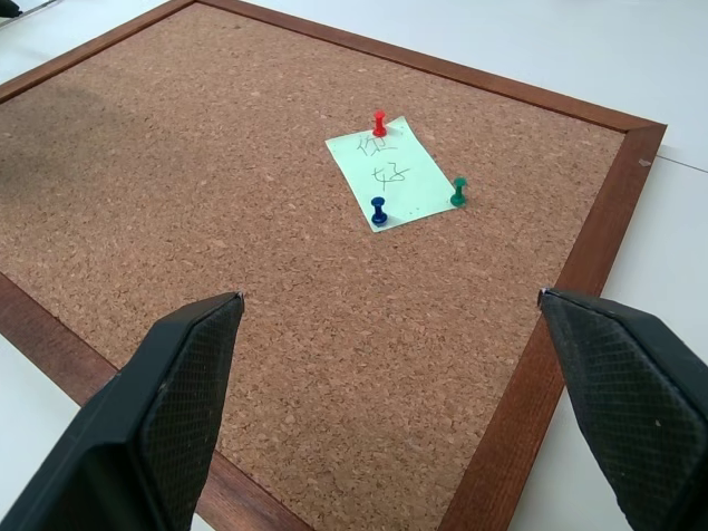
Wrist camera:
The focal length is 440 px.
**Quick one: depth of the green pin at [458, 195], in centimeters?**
I'd estimate 21.9 cm.

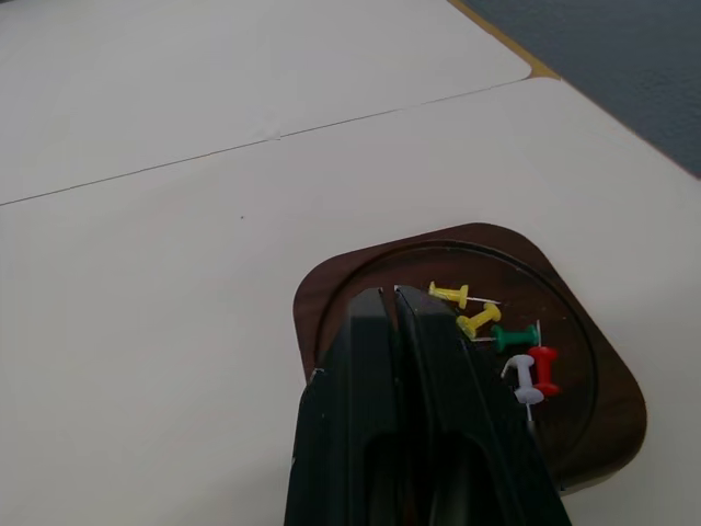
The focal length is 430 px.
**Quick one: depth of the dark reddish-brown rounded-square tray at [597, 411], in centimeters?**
I'd estimate 13.6 cm.

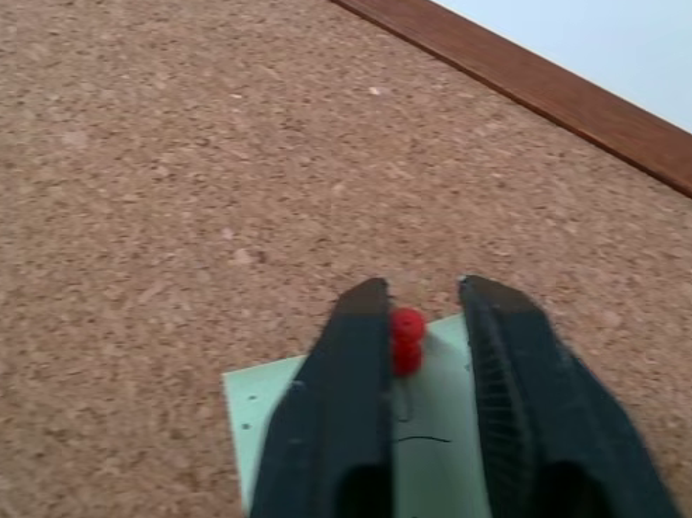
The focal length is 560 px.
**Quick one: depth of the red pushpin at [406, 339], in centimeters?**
I'd estimate 9.9 cm.

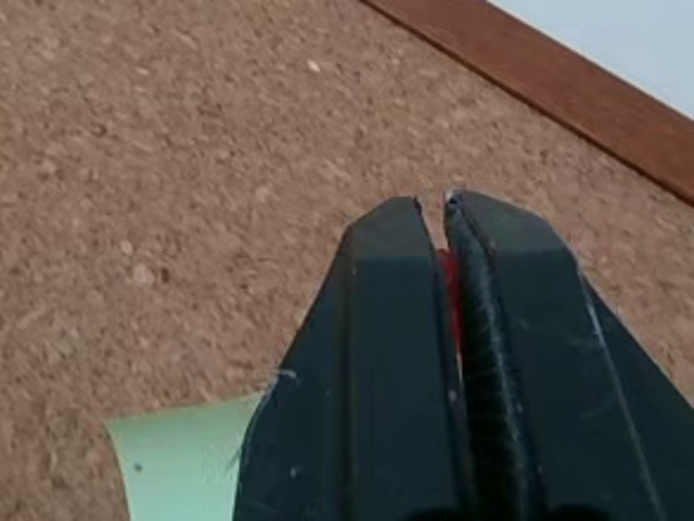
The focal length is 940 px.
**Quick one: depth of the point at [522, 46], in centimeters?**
I'd estimate 19.3 cm.

